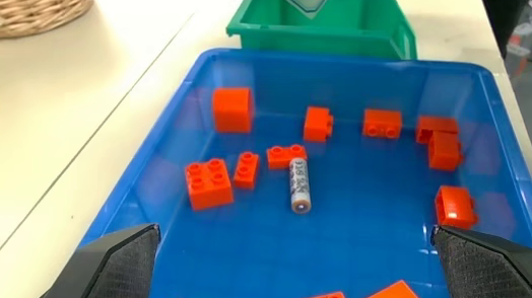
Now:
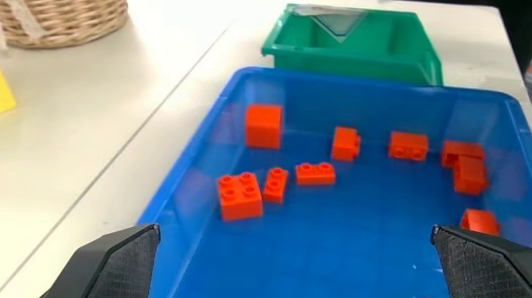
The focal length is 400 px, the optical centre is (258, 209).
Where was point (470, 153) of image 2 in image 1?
[445, 128]
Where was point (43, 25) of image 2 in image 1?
[1, 13]
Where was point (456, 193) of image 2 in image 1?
[431, 170]
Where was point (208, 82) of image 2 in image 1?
[177, 66]
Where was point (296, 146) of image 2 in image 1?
[268, 129]
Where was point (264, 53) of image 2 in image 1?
[230, 33]
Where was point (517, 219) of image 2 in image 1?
[490, 194]
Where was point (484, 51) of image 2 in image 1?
[462, 22]
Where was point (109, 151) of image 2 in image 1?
[75, 143]
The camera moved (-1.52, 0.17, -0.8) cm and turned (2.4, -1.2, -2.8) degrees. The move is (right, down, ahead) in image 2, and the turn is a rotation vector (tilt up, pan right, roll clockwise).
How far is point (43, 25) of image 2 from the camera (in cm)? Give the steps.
In image 1: (1, 13)
Lens distortion: too large to triangulate
Depth by eye ≈ 49.3 cm
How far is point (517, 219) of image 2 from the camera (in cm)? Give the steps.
In image 1: (490, 194)
Lens distortion: small
With the camera's turn undone = (490, 194) rotated by (-2.4, 1.2, 2.8) degrees = (501, 222)
Parallax in x = 501 - 517 = -16 px
Pixels from centre = 501 - 258 = 243 px
Depth = (focal length · move right - pixels from centre · move ahead) / parallax = (400 · (-1.52) - 243 · (-0.8)) / (-16) = (-608 - (-194.4)) / (-16) = -413.6 / (-16) = 25.9 cm
